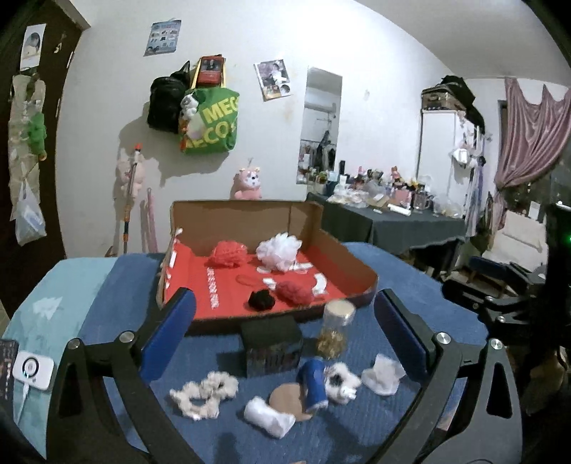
The white pouf located at 280,250 sits 18.4 inches from the camera.
The extra depth of the cardboard box located at 246,211 over the blue tube located at 314,384 is 12.4 inches.
The depth of the spot at 309,62 is 48.2 inches.
Out of the black box located at 271,344 and the dark red pompom located at 294,291, closest to the camera is the black box.
The depth of the tan disc located at 287,399 is 7.3 inches.
The distance between the lens and the white fluffy scrunchie located at 203,392 is 6.9 inches.
From the viewpoint of this photo, the black scrunchie located at 261,299 is 13.2 inches away.
From the lens, the spot at 177,241 is about 18.1 inches away.
